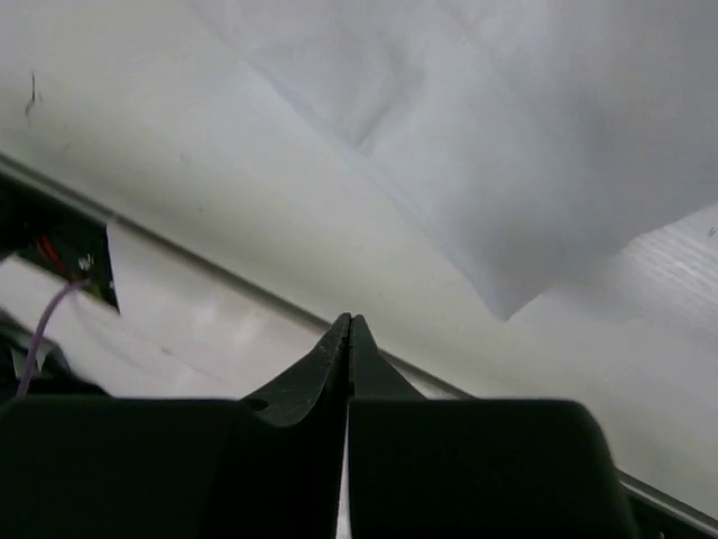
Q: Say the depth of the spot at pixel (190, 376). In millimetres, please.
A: 456 millimetres.
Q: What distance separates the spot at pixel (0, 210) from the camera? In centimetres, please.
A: 35.3 centimetres.
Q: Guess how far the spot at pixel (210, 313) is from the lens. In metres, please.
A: 0.374 metres.
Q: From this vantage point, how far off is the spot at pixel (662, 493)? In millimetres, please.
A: 343 millimetres.
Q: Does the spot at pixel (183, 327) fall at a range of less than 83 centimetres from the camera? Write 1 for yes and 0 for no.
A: 1
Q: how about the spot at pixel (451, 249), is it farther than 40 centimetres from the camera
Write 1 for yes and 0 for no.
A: 0
